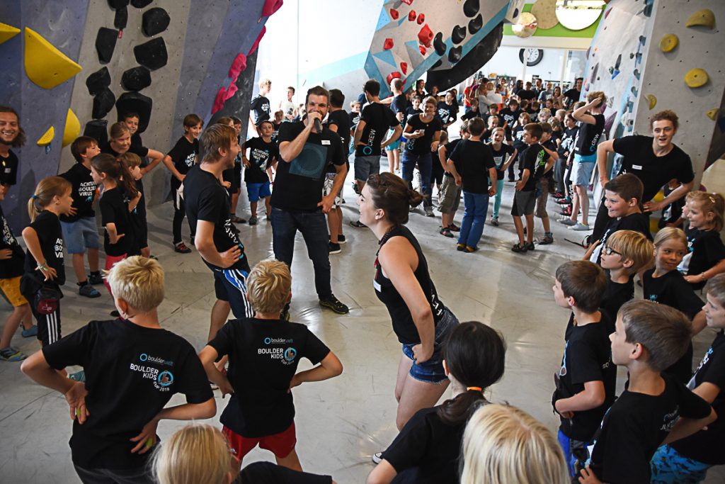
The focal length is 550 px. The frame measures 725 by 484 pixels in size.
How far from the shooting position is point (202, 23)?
6320mm

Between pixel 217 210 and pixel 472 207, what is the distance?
11.4ft

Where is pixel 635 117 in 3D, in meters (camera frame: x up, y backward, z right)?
(1.46, -6.44, 3.22)

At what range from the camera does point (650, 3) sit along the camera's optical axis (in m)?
6.49

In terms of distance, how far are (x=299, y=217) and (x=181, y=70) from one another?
338cm

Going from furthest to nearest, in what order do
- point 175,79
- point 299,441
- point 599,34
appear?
point 599,34
point 175,79
point 299,441

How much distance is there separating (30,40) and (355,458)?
13.0ft

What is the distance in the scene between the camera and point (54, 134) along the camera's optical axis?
4871 millimetres

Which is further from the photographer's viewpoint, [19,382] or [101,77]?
[101,77]

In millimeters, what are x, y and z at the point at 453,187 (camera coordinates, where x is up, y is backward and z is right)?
(646, -6477, 1079)

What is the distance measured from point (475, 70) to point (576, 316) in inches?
466

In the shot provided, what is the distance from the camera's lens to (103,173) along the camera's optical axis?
3951 millimetres

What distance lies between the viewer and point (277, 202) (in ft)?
13.5

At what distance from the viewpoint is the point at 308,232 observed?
13.8 ft

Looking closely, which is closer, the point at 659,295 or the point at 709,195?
the point at 659,295

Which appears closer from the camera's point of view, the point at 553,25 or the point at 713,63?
the point at 713,63

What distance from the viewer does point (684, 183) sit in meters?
4.52

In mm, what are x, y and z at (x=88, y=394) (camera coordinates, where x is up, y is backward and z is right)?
(-521, -1870, -937)

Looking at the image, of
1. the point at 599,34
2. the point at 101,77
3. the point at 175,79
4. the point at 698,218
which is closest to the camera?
the point at 698,218

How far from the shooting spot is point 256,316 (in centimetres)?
216

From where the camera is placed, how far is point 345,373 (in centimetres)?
359

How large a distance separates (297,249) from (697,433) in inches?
169

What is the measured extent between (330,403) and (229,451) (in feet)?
6.47
